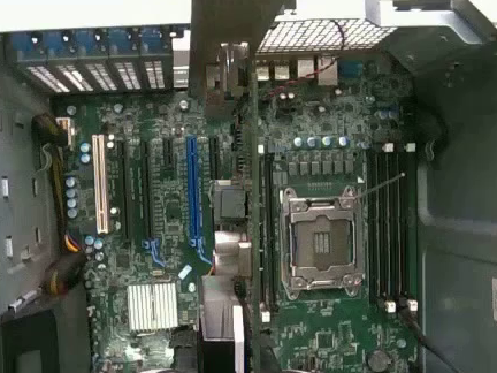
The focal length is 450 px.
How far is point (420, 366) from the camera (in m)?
0.423
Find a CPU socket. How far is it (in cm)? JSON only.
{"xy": [323, 256], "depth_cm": 41.5}
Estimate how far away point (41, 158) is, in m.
0.367
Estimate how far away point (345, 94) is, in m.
0.412
